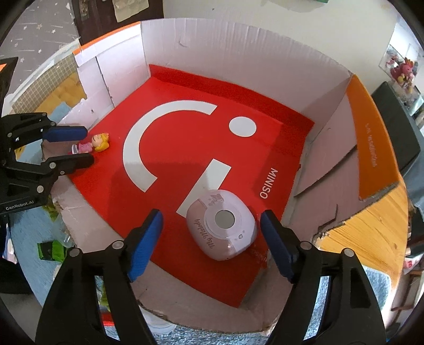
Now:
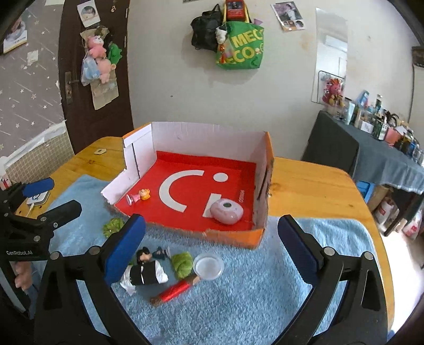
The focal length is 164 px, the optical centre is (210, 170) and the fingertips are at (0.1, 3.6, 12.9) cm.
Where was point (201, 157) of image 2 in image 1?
[217, 81]
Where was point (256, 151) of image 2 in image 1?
[323, 102]
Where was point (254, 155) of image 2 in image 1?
[316, 107]
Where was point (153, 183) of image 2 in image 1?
[126, 119]
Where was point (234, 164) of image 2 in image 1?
[274, 108]
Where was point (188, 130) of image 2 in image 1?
[199, 31]
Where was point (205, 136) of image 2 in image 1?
[229, 46]
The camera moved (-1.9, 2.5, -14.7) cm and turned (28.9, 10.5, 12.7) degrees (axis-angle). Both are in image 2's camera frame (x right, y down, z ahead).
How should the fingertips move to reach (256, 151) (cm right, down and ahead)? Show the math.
In image 1: (323, 102)
Lens distortion: too large to triangulate
Depth by eye: about 34.5 cm
Right of the camera: about 10.0 cm
Down from the camera: about -4.0 cm
From the fingertips = (right, down, depth) - fingertips = (10.0, -4.0, 34.5) - (0.1, 3.6, 12.9) = (9.9, -7.6, 21.6) cm
Between the fingers? no
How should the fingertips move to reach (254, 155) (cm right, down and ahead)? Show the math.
In image 1: (316, 107)
Lens distortion: too large to triangulate
Depth by eye: about 35.2 cm
Right of the camera: about 9.6 cm
Down from the camera: about -3.2 cm
From the fingertips = (right, down, depth) - fingertips = (9.6, -3.2, 35.2) - (0.1, 3.6, 12.9) = (9.5, -6.8, 22.3) cm
Between the fingers? no
